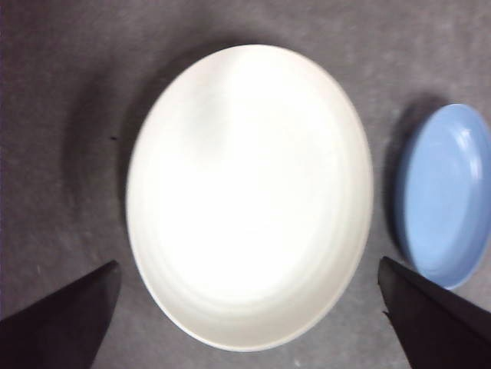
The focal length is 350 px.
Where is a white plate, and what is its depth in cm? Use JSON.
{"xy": [249, 193], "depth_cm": 25.7}
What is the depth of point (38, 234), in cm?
18.5
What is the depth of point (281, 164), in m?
0.273
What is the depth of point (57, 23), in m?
0.186
